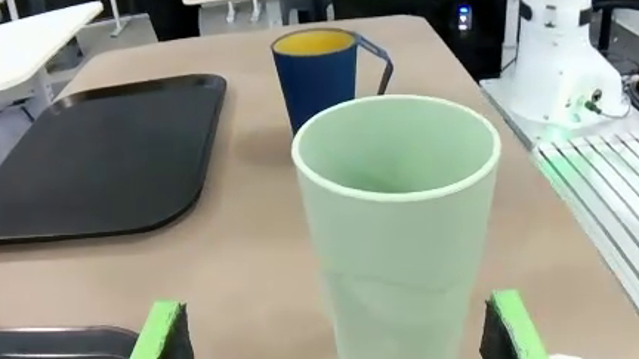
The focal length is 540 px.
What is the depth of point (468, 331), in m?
0.33
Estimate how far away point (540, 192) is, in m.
0.45
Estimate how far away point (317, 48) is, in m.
0.51
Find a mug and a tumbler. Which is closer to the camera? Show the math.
Mug: at (315, 74), depth ≈ 45.3 cm
Tumbler: at (397, 243), depth ≈ 20.2 cm
Compare the depths: 20.2 < 45.3
Closer: tumbler
